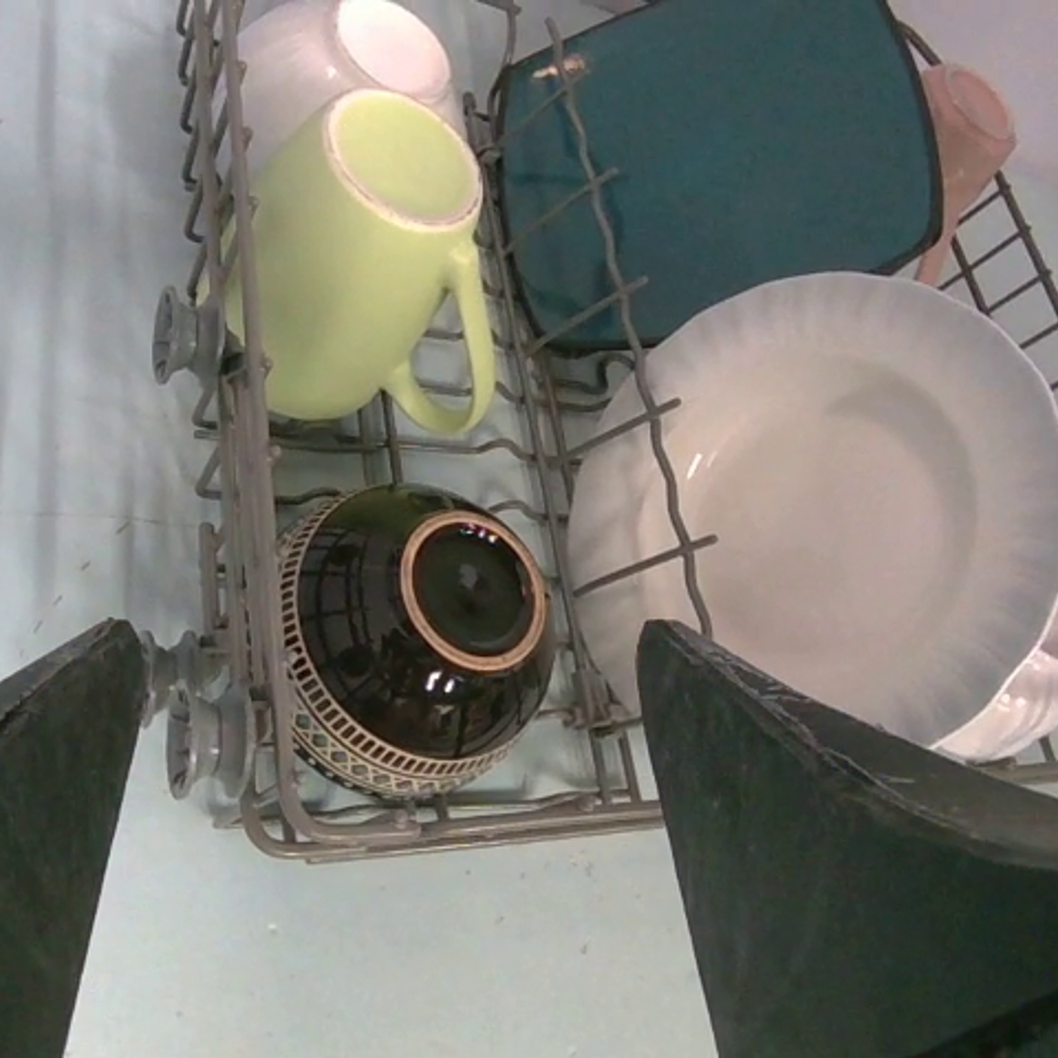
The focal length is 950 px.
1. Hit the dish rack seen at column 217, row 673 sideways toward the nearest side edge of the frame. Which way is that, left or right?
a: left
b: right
a
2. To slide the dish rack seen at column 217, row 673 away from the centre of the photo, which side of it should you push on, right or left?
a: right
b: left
a
